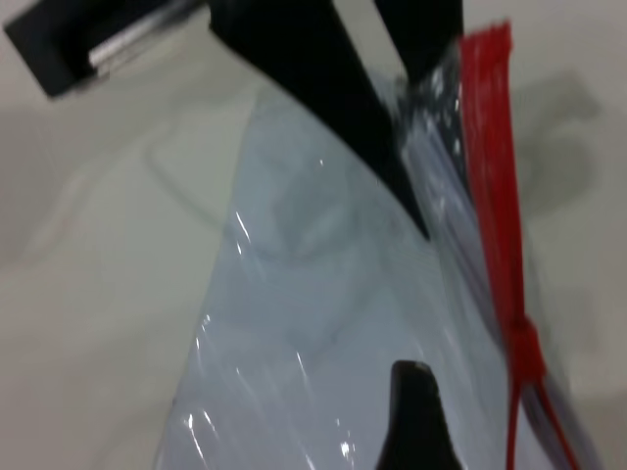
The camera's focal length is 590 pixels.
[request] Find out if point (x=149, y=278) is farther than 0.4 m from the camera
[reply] no
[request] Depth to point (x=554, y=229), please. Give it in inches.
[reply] about 10.1 in
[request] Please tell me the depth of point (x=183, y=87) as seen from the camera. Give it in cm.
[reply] about 35.0 cm
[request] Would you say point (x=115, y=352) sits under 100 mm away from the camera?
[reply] no
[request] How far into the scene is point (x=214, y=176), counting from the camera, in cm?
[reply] about 32.4 cm
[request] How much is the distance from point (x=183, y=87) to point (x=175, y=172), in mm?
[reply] about 54 mm
